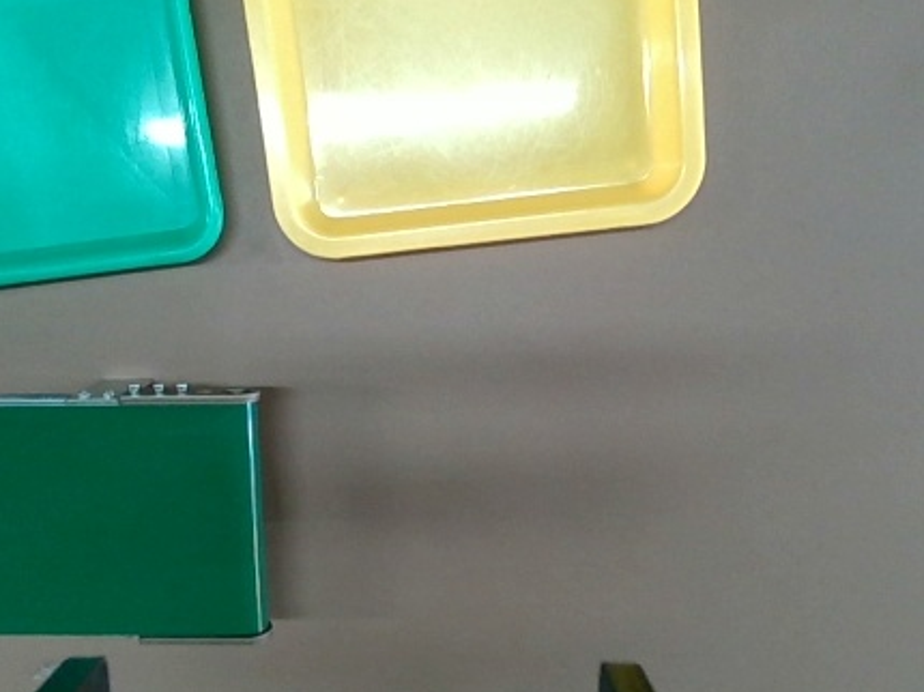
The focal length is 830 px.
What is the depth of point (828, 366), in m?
0.55
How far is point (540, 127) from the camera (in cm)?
52.3
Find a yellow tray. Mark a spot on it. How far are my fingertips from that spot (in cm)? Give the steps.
Where the fingertips would meet: at (363, 682), depth ≈ 16.4 cm
Yellow tray: at (478, 26), depth ≈ 51.1 cm
Ahead = object depth - fingertip depth = 51.1 - 16.4 = 34.7 cm
Right of the fingertips ≈ 4.8 cm
Down from the fingertips ≈ -27.7 cm
Distance = sqrt(ahead^2 + right^2 + down^2) = sqrt(34.7^2 + 4.8^2 + (-27.7)^2) = 44.7 cm
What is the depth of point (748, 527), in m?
0.57
